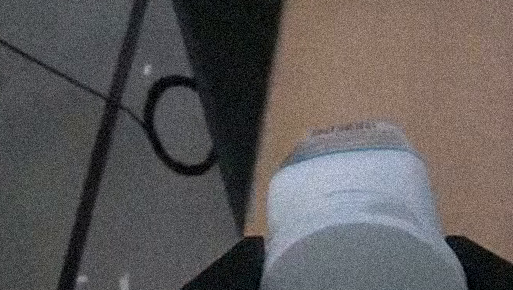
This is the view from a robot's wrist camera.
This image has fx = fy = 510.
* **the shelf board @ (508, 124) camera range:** 23.7 cm
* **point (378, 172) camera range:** 10.2 cm
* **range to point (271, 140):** 29.6 cm
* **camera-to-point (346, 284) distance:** 8.1 cm
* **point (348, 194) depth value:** 9.5 cm
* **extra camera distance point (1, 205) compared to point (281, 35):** 167.7 cm
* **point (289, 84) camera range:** 30.4 cm
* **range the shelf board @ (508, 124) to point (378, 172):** 16.8 cm
